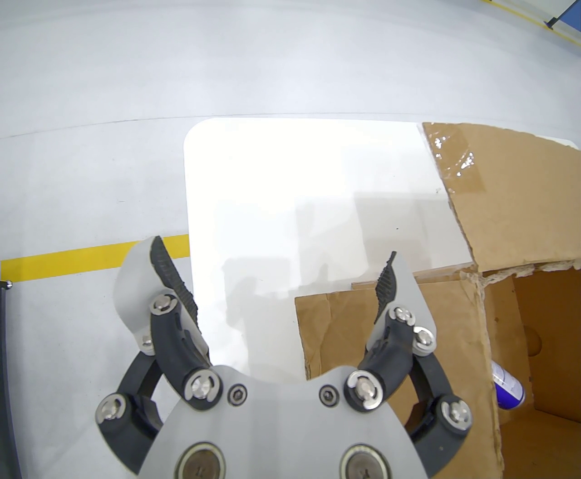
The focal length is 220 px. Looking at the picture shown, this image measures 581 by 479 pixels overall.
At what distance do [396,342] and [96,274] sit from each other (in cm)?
105.8

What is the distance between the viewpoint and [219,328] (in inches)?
9.48

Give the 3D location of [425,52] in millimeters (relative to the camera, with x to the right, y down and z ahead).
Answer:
(1039, -1377, 1446)

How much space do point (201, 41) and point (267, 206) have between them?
1433 millimetres

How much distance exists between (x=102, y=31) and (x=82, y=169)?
2.919ft

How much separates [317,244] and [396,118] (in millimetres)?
1323

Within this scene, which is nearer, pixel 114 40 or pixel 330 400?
pixel 330 400

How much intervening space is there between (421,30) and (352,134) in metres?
2.136

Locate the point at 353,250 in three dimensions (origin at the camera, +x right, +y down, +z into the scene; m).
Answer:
(0.098, 0.009, 0.293)

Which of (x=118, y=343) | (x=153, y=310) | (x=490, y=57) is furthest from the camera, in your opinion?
(x=490, y=57)

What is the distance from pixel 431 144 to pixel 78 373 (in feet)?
3.741

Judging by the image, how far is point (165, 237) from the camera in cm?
88.3

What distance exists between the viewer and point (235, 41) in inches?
46.30

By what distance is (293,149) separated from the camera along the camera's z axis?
0.314 metres

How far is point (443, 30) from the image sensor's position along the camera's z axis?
5.222 feet

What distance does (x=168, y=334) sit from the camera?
0.078 meters

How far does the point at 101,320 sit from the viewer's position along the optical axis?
0.776 metres

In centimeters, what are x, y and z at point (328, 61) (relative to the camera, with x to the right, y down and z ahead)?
(28.3, -108.2, 124.6)

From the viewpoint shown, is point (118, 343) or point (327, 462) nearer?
point (327, 462)

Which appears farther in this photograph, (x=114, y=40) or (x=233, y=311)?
(x=114, y=40)

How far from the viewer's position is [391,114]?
3.988ft

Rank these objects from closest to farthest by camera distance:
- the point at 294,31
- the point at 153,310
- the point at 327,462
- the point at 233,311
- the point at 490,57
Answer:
1. the point at 327,462
2. the point at 153,310
3. the point at 233,311
4. the point at 294,31
5. the point at 490,57

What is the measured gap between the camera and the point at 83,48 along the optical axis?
3.319ft
